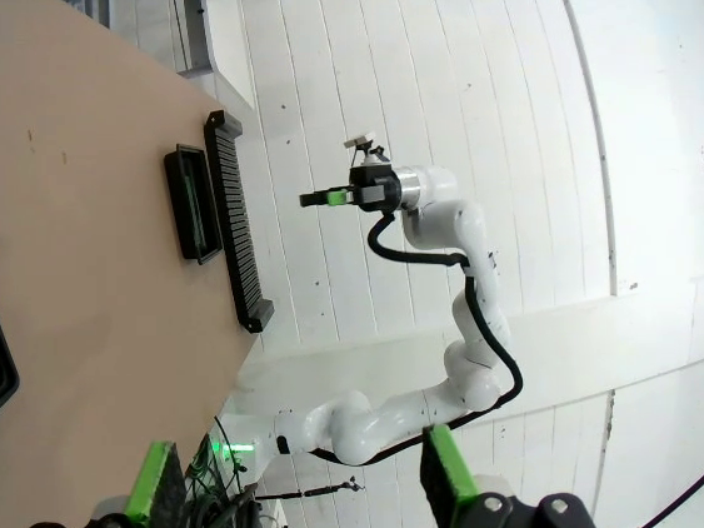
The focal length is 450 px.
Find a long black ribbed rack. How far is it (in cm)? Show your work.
Location: (254, 310)
Endpoints: (219, 110), (258, 332)
Apparent span = sqrt((258 - 219)^2 + (332 - 110)^2) = 225 px
True span ≈ 48.1 cm
Distance = focal length * true span / apparent span = 450 * 48.1 / 225 = 96.2 cm
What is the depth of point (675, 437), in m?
2.177
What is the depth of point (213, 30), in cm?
107.4
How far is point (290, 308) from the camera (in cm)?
220.8
